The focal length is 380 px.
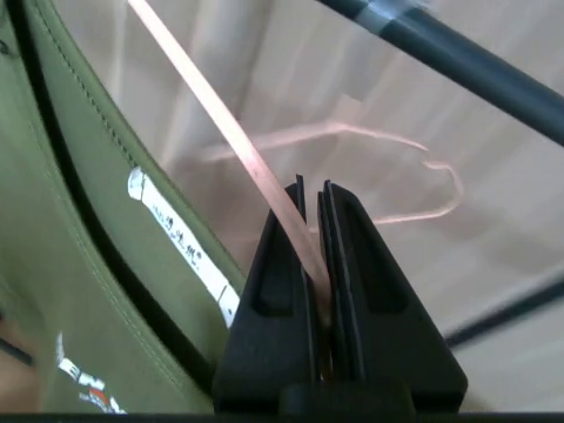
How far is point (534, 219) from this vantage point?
2.187ft

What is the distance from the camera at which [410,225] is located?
30.89 inches

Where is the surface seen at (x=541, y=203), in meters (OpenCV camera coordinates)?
(0.444, -0.013, 0.643)

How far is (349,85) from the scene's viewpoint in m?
0.630

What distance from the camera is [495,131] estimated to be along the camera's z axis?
593 millimetres

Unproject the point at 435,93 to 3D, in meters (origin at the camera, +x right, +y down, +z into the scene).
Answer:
(0.236, -0.181, 0.583)

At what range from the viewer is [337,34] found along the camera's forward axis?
1.857 ft

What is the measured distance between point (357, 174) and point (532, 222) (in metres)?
0.323

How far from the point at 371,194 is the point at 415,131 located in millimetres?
168

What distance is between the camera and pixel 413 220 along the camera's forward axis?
775mm

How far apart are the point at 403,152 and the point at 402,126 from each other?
5.3 cm

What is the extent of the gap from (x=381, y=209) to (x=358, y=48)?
0.333m

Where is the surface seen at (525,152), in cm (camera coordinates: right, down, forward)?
(38.6, -9.4, 59.6)

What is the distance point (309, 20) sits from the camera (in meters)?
0.572

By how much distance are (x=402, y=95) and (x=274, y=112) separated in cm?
24.2

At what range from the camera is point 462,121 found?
602 mm

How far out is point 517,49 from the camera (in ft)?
1.645

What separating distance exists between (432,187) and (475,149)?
0.339 feet
